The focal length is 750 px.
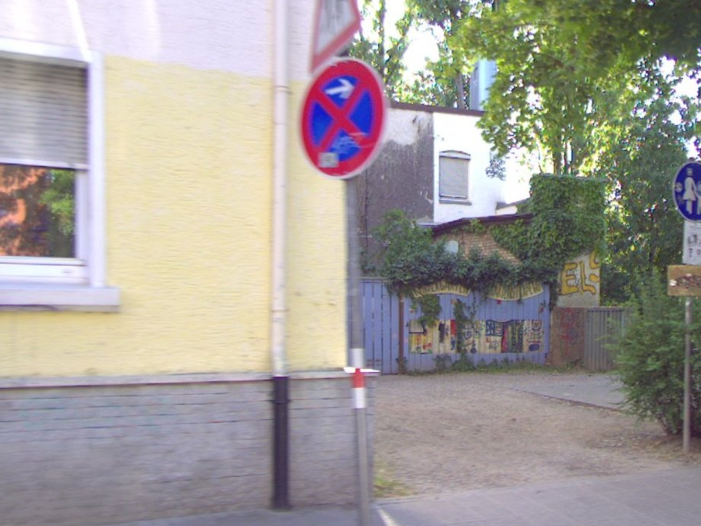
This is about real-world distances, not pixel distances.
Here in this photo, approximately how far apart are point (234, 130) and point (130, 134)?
2.31ft

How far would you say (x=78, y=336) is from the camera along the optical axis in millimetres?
5228

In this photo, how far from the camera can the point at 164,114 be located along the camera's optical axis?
5.50m

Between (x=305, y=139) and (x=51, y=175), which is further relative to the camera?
(x=51, y=175)

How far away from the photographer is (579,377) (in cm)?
1405

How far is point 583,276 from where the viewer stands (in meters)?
19.2

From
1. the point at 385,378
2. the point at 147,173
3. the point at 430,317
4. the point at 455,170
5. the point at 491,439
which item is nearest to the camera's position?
the point at 147,173

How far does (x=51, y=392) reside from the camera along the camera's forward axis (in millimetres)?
4947

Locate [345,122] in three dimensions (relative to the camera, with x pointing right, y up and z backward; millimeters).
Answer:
(-15, 680, -3860)

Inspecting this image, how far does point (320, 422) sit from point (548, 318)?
14.4m

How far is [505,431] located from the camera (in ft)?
27.5

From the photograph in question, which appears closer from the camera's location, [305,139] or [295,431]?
[305,139]

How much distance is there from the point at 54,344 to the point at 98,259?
24.1 inches

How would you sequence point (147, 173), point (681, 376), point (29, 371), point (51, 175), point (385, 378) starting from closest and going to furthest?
1. point (29, 371)
2. point (147, 173)
3. point (51, 175)
4. point (681, 376)
5. point (385, 378)

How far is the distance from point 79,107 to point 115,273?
3.66ft

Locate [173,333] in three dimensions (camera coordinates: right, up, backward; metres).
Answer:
(-1.23, -0.49, -5.40)

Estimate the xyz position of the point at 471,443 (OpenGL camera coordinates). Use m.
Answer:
(1.29, -1.84, -7.77)

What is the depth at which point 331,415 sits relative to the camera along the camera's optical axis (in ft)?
18.3

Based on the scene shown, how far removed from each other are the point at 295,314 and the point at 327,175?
195 centimetres

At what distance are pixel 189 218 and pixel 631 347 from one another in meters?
5.03

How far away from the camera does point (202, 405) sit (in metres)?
5.27

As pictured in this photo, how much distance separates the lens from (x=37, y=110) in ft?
17.6

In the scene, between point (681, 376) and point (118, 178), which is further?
point (681, 376)
